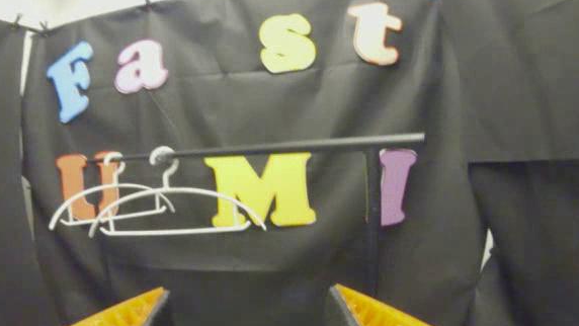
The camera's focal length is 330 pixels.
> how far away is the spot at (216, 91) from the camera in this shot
64.2 centimetres.
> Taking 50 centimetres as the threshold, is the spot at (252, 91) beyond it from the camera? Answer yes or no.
Yes.
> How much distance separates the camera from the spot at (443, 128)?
65.0 centimetres.
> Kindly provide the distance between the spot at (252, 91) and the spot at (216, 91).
7.5 centimetres.
